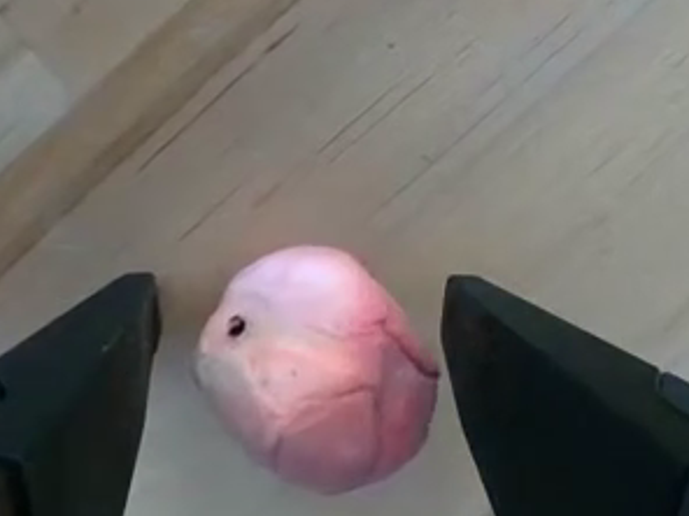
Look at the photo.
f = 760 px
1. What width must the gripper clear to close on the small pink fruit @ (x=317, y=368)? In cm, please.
3.1 centimetres
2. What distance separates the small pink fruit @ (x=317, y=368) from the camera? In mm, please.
89 millimetres
